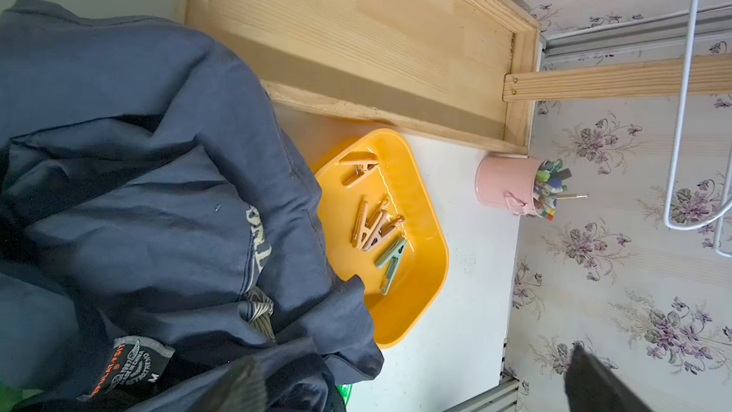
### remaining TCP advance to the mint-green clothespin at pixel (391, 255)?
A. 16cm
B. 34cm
B.

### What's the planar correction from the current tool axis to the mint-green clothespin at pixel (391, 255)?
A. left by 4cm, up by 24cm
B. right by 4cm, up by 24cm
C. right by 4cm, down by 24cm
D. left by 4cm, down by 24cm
D.

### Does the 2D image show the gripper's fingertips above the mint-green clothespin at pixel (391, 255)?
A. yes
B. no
B.

